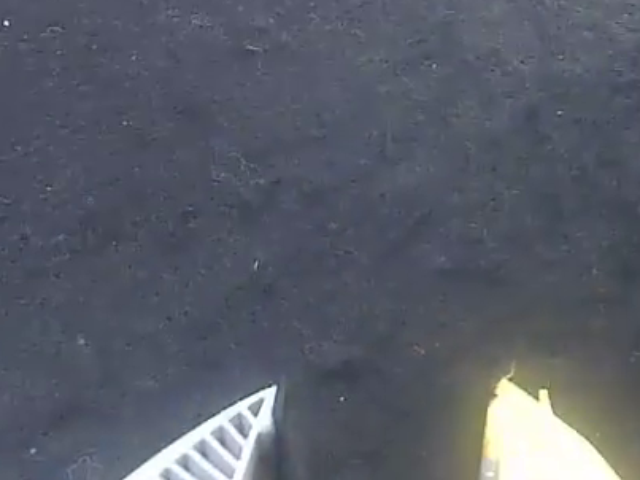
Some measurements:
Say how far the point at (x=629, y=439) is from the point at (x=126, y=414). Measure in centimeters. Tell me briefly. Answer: Roughly 12.4 centimeters in a straight line.
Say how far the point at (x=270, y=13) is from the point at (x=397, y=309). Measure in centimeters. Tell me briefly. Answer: Roughly 11.0 centimeters in a straight line.
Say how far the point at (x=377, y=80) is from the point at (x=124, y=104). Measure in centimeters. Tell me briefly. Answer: Roughly 7.6 centimeters in a straight line.
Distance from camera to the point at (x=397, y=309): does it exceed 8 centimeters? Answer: yes
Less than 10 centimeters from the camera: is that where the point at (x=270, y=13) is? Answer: no
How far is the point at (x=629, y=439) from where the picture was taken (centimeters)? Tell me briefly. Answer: The camera is 17.5 centimeters from the point at (x=629, y=439).
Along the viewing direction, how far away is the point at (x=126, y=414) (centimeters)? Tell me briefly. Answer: Looks like 17.5 centimeters.
